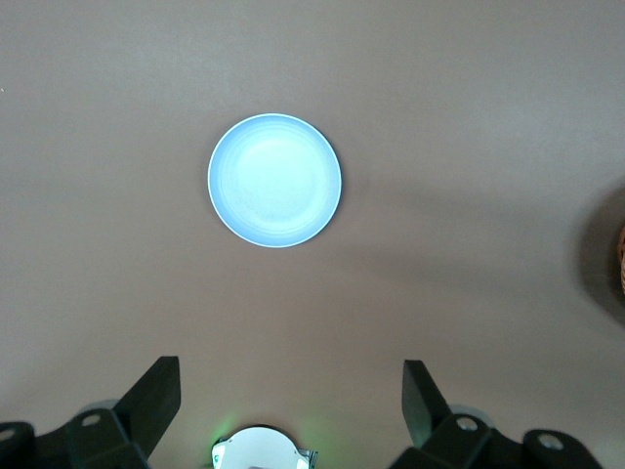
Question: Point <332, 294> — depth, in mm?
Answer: Roughly 637 millimeters.

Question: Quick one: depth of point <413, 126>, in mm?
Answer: Roughly 557 millimeters from the viewpoint.

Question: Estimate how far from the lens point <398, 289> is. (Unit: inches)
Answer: I'd estimate 24.8 inches.

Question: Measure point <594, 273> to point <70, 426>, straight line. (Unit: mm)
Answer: That's roughly 731 millimeters.

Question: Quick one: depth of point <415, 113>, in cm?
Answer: Somewhere near 55.2 centimeters.

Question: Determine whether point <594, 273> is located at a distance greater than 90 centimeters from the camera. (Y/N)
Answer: N

